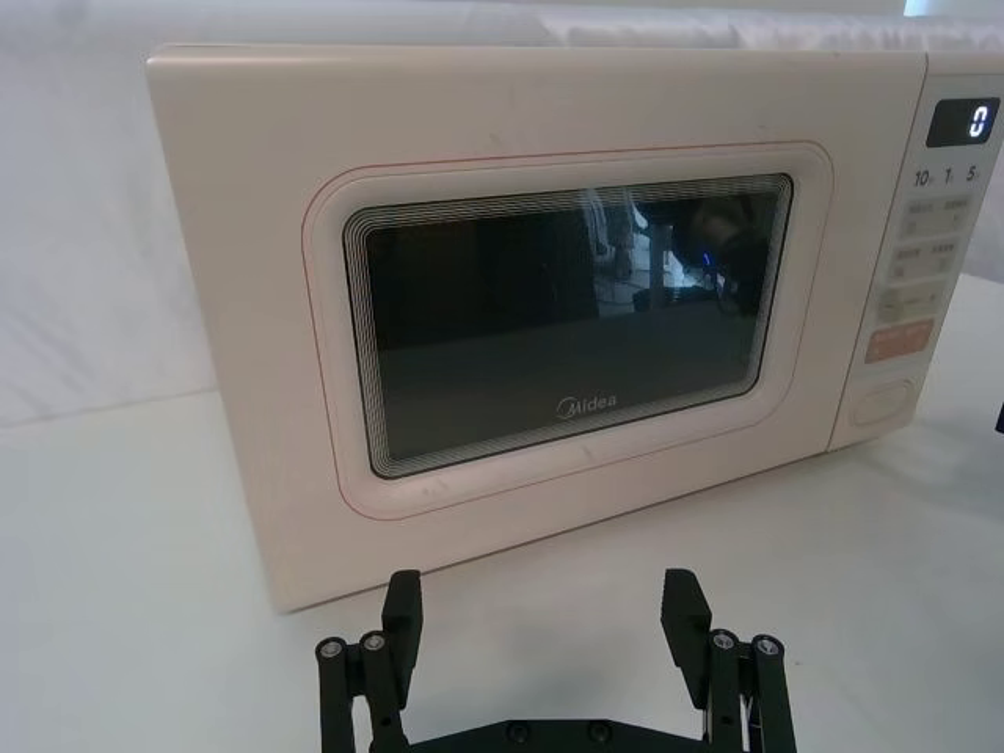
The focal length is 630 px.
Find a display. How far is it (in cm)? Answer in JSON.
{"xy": [963, 121], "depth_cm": 33.3}
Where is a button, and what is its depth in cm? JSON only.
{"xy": [890, 399], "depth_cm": 41.2}
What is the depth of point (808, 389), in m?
0.376
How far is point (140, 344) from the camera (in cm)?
49.8
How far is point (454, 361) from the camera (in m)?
0.277
